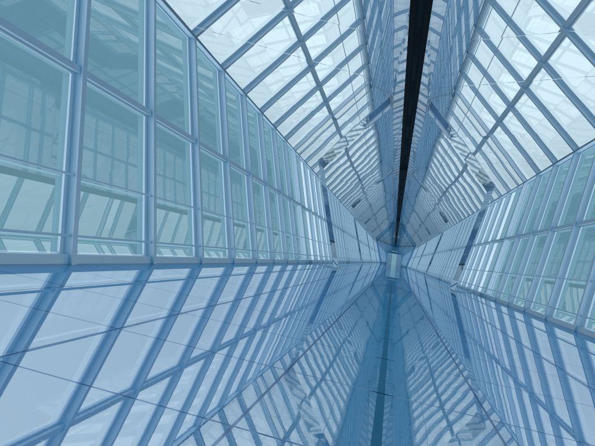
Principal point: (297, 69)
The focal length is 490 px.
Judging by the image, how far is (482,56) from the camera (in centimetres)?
741

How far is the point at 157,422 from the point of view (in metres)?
1.62

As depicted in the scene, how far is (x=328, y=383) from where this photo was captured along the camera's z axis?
248cm

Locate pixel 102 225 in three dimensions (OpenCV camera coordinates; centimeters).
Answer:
(-1354, 1079, 3418)

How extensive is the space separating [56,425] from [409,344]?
3.43 meters

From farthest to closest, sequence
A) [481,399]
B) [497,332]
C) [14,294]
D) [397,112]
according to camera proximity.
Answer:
1. [397,112]
2. [497,332]
3. [14,294]
4. [481,399]

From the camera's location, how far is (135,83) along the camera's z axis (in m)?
40.0

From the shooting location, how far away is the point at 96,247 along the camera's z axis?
3381cm

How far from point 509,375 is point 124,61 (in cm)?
4193

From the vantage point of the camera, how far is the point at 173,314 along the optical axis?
11.7 feet

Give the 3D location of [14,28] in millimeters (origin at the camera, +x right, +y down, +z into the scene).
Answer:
(-2971, -431, 5159)

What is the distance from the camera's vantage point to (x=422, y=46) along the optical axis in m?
7.35

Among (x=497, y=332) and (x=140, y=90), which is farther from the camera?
(x=140, y=90)

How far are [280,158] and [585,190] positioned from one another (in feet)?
78.4

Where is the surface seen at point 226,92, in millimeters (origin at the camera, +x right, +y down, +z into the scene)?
(-5184, 1678, 36122)

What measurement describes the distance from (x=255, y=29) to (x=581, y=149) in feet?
34.0

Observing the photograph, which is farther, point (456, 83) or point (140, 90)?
point (140, 90)

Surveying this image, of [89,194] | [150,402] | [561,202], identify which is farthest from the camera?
[89,194]

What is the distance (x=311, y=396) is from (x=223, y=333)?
3.90ft

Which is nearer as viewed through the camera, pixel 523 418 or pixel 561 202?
pixel 523 418

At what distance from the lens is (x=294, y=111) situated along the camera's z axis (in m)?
14.1

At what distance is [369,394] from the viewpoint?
243 cm

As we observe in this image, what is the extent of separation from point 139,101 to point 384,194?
22.1 metres
